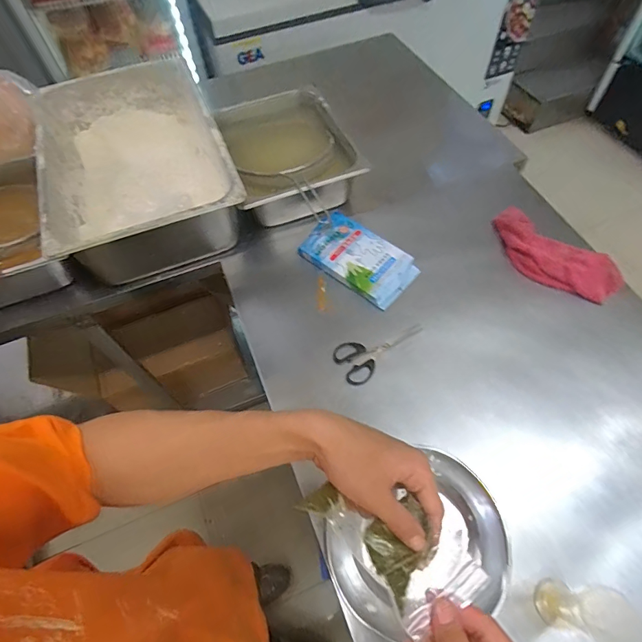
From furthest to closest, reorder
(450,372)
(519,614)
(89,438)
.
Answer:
1. (450,372)
2. (519,614)
3. (89,438)

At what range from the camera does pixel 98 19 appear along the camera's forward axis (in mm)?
1545

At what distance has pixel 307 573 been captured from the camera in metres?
1.21

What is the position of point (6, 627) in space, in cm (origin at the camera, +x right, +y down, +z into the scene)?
(-16.1, 15.7, 20.7)

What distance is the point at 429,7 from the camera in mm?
1641

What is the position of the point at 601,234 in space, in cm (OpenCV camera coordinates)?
(128.1, -39.8, 184.7)

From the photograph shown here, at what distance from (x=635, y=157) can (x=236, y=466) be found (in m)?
2.78

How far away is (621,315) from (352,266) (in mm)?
494

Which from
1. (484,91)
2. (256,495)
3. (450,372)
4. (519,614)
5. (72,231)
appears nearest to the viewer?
(519,614)

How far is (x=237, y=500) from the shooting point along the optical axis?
4.603ft

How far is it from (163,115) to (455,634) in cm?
114.1

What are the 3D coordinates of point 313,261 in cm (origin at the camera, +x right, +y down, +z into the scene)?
(-1.4, -11.2, 76.1)

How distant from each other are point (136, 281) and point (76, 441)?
0.50 metres

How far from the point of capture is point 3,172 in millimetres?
822

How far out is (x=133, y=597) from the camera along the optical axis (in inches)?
12.40

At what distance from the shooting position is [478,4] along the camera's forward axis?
1.71 m

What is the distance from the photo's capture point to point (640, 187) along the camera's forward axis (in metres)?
2.03

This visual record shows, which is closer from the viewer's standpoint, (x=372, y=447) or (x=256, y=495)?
(x=372, y=447)

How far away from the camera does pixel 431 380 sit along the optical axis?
0.66m

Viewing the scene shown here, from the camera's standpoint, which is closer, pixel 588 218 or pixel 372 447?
pixel 372 447

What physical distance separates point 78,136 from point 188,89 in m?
0.28

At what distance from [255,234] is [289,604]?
3.416 feet

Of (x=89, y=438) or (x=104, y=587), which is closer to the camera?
(x=104, y=587)
